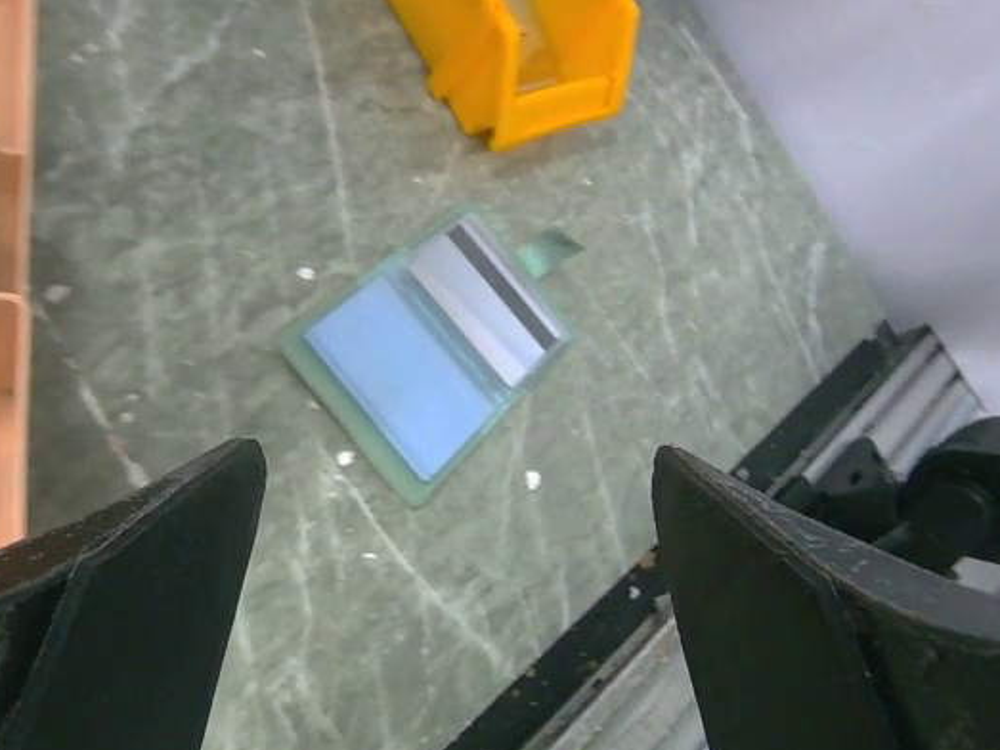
**Question:** gripper aperture needed for the grey-green folding card holder at column 419, row 356? Roughly is fine.
**Answer:** 0.10 metres

**Question:** For this photo, is the grey-green folding card holder at column 419, row 356 or the yellow-orange plastic bin at column 561, row 41 closer to the camera?
**Answer:** The grey-green folding card holder

**Question:** I want to know how far the grey-green folding card holder at column 419, row 356 is from the yellow-orange plastic bin at column 561, row 41. Roughly is fine.
**Answer:** 0.26 metres

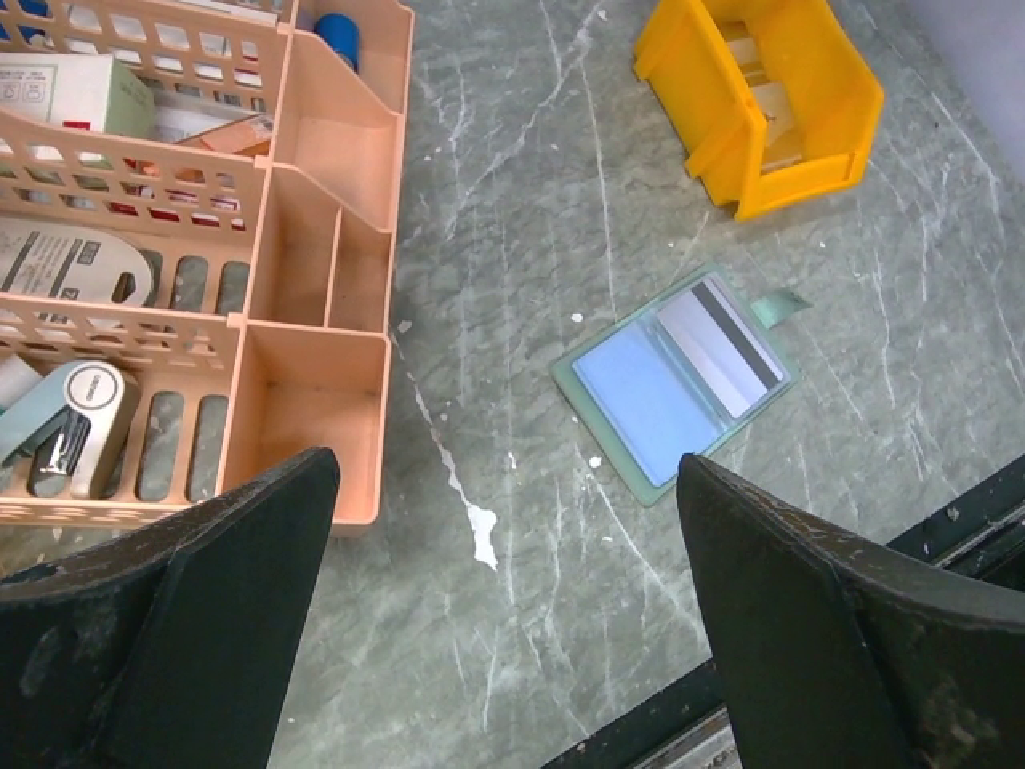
**Question:** I want to know how far the grey-green folding card holder at column 667, row 383 is from the yellow-orange plastic bin at column 689, row 63. Roughly is fine.
**Answer:** 0.23 metres

